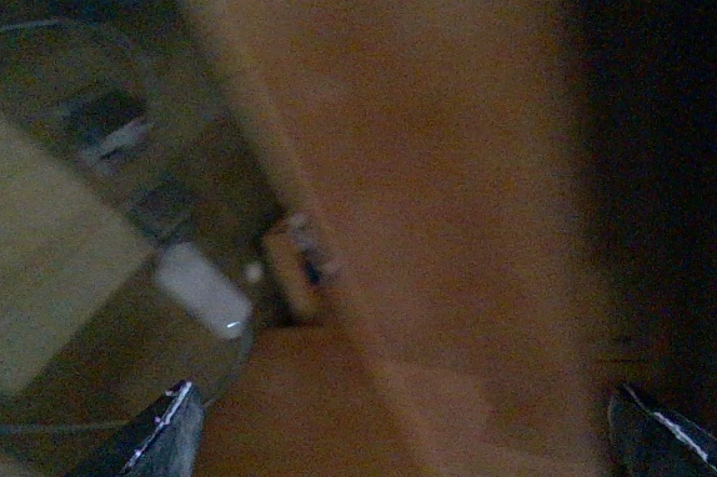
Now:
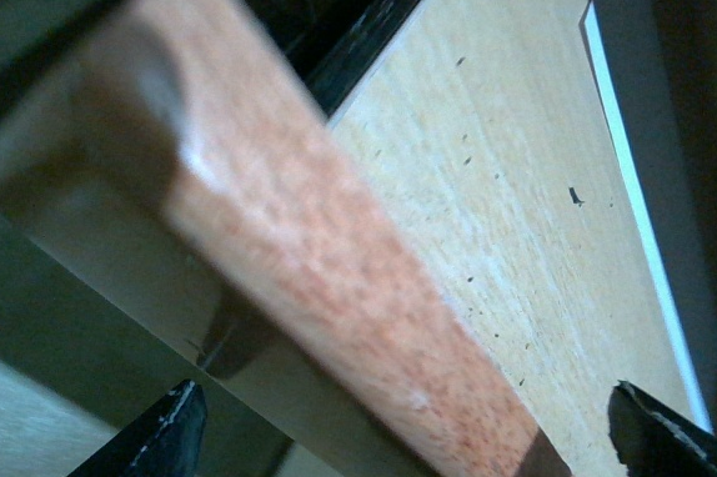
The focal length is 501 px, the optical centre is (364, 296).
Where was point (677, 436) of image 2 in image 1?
on the gripper
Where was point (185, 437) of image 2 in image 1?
on the gripper
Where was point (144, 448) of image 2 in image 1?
on the gripper
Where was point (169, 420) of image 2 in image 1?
on the gripper
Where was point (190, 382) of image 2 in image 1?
on the gripper
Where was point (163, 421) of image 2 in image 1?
on the gripper
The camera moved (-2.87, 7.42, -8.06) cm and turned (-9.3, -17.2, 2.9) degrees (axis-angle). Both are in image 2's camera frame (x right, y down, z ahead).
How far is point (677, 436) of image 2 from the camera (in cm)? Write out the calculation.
Match in image 1: it moves with the camera, so can't triangulate
Depth by eye ~ 8.2 cm
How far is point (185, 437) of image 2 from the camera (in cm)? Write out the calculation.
Match in image 1: it moves with the camera, so can't triangulate
Depth by eye ~ 9.2 cm
